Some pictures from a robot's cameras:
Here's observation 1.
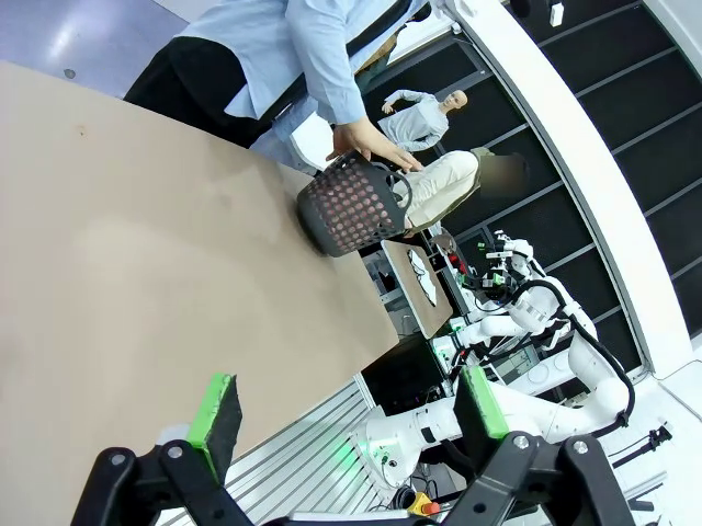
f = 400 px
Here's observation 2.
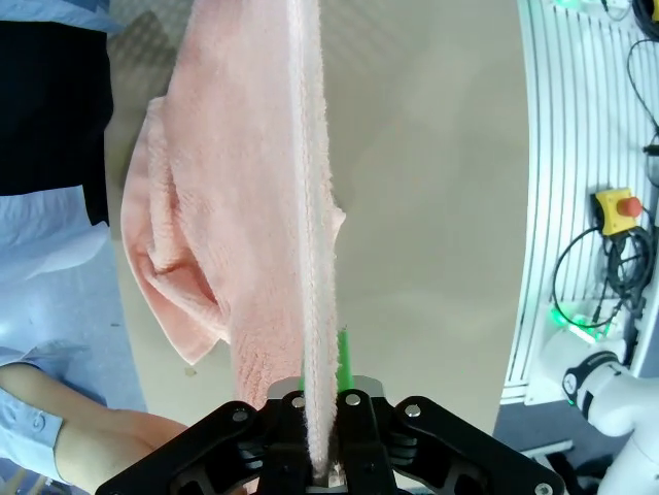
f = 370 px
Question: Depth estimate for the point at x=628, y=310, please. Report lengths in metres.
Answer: 0.62 m

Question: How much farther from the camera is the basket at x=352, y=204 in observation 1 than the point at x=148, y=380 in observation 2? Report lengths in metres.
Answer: 0.36 m

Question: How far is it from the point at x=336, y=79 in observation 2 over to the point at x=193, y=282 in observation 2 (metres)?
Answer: 0.32 m

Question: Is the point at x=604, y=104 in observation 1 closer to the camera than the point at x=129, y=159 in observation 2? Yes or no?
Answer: no

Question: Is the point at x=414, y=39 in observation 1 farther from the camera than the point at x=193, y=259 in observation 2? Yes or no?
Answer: yes

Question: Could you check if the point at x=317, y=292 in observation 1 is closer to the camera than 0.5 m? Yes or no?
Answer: no

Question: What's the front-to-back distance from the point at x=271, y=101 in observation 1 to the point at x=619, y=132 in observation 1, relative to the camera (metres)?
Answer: 3.03 m

